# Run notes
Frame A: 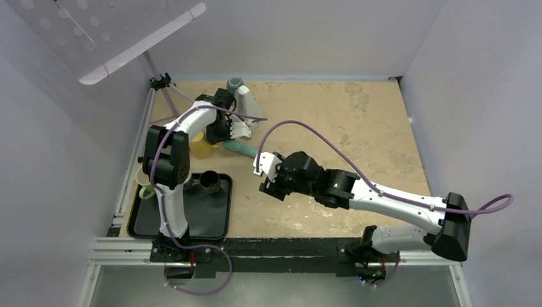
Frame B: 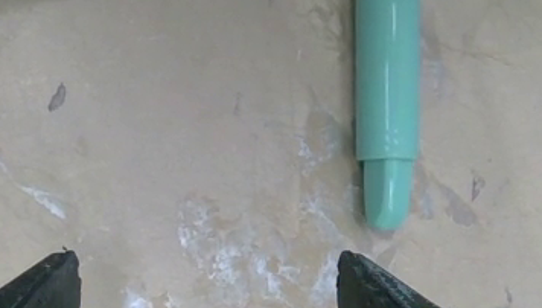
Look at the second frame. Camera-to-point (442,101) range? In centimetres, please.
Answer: 38.9 centimeters, roughly.
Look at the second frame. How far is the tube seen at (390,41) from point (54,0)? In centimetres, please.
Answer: 17.0 centimeters or so.
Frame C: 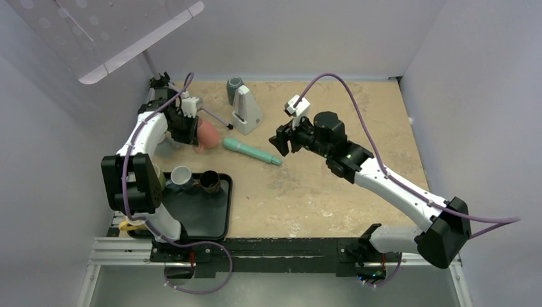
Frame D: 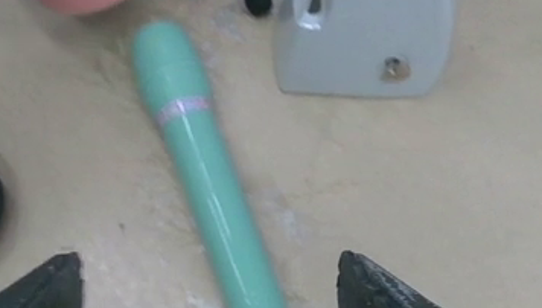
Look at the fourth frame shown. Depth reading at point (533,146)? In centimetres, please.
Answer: About 44.4 centimeters.
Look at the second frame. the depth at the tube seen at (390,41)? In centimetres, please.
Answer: Its depth is about 34.8 centimeters.
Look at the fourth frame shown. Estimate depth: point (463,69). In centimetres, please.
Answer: Roughly 46.8 centimeters from the viewpoint.
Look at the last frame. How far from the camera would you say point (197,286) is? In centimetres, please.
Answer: 39.5 centimeters.
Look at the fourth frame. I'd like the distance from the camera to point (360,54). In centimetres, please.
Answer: The camera is 41.8 centimeters from point (360,54).
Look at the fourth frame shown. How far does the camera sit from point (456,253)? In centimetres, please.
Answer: It's roughly 41.1 centimeters from the lens.
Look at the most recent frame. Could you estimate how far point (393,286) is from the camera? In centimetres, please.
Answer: I'd say 11.9 centimeters.
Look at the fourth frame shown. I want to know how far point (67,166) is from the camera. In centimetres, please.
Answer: Point (67,166) sits about 42.6 centimeters away.
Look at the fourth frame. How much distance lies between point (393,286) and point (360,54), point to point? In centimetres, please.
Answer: Close to 31.2 centimeters.
